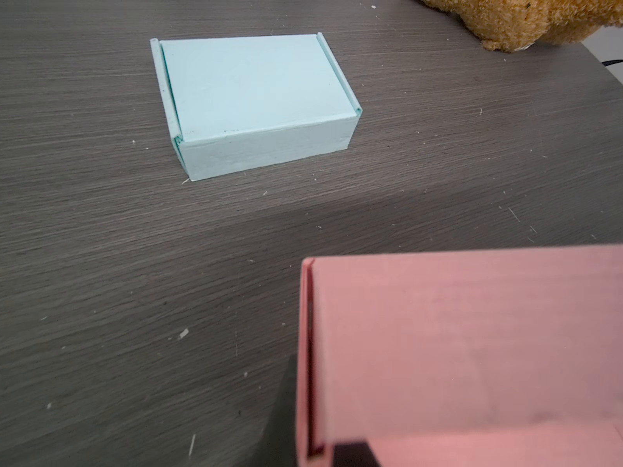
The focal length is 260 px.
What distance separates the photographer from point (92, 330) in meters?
0.16

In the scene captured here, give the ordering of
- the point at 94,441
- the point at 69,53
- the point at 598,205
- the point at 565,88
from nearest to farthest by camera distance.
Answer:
1. the point at 94,441
2. the point at 69,53
3. the point at 598,205
4. the point at 565,88

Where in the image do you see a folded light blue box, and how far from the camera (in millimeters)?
(254, 101), 204 millimeters

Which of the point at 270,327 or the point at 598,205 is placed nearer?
the point at 270,327

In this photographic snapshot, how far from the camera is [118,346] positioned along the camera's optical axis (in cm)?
16.4

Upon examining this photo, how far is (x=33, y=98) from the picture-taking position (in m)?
0.21

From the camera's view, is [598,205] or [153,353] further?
[598,205]

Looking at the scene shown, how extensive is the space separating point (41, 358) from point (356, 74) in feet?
1.17

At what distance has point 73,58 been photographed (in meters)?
0.24

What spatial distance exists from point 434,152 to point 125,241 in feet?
0.97

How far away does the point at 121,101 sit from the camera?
0.23 meters

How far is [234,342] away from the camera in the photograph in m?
0.18

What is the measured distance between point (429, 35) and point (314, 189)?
1.023 feet

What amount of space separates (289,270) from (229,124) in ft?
0.37

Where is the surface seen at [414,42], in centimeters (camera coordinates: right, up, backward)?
(14.3, 24.8, -35.3)

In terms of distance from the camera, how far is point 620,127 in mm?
369

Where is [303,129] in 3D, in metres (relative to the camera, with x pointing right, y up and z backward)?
(-0.007, 0.080, -0.211)

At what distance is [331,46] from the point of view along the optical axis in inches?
12.41
